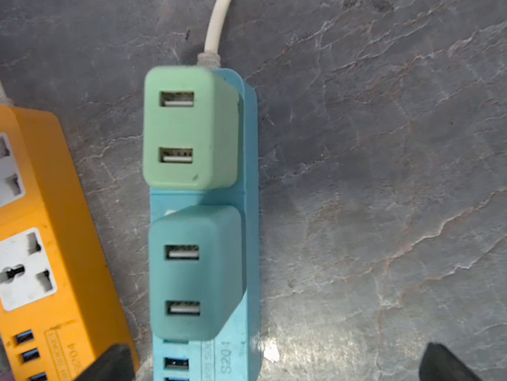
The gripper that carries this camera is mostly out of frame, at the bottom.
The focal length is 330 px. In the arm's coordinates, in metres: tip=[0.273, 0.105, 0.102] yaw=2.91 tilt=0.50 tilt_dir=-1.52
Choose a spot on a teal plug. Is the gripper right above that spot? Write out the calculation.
Teal plug: at (196, 267)
Where the gripper would land: (295, 272)
Error right in the picture ≈ -0.028 m
Error up in the picture ≈ 0.021 m
Picture right, in the arm's axes = (cos(yaw), sin(yaw)) = (cos(2.91), sin(2.91)) = (-0.973, 0.230)
Picture up, in the arm's axes = (-sin(yaw), cos(yaw)) = (-0.230, -0.973)
Move = error right · picture right + error up · picture up = -0.028 · (-0.973, 0.230) + 0.021 · (-0.230, -0.973) = (0.022, -0.027) m
Target = tip + move = (0.273, 0.105) + (0.022, -0.027) = (0.295, 0.078) m
Length of the move = √(0.022² + (-0.027)²) = 0.035 m
Lined up (within 0.02 m)? 0.035 ≥ 0.02, so no
